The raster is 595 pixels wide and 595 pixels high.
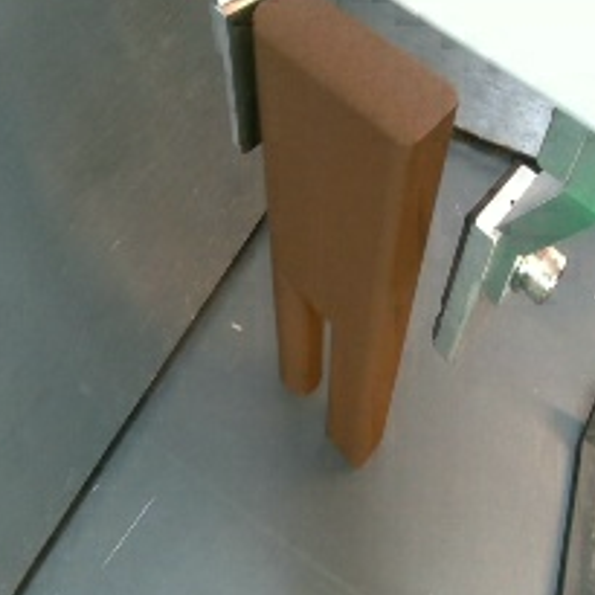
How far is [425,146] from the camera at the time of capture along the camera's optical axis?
0.110 meters

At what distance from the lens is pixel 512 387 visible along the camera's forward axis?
244 millimetres

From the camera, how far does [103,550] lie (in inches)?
8.31

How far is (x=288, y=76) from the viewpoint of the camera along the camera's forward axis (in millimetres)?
126

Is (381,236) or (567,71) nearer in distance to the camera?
(567,71)

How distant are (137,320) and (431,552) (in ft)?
0.552

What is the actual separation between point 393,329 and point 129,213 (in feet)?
0.498

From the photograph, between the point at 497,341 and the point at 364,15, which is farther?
the point at 364,15

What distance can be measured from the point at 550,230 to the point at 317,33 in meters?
0.073

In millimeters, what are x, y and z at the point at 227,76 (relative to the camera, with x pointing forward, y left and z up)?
(145, 22, 52)

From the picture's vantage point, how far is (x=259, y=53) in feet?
0.434

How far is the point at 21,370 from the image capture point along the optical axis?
205mm

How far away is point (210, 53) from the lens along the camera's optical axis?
28.0 centimetres

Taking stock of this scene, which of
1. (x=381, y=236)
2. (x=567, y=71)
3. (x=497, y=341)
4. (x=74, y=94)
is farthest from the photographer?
(x=497, y=341)

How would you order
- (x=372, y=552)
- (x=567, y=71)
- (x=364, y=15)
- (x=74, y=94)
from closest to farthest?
(x=567, y=71), (x=372, y=552), (x=74, y=94), (x=364, y=15)

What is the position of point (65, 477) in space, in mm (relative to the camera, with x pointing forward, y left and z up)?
(211, 107, -62)

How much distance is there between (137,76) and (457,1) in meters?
0.213

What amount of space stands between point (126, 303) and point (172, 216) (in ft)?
0.148

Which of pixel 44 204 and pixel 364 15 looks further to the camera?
pixel 364 15

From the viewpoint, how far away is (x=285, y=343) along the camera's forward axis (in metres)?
0.217

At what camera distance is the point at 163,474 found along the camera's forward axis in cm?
22.7

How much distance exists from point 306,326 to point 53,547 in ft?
0.460

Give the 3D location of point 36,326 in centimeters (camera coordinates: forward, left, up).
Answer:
(21.0, 11.8, -1.0)
